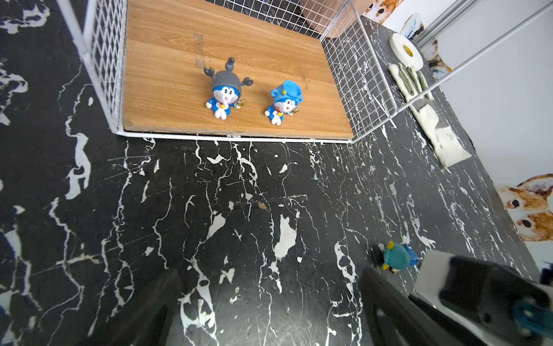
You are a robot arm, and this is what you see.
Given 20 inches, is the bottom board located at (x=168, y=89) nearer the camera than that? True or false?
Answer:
true
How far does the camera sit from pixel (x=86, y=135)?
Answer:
6.4 inches
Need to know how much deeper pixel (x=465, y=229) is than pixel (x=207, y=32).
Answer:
4.9 inches
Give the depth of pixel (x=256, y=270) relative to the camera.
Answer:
7.2 inches
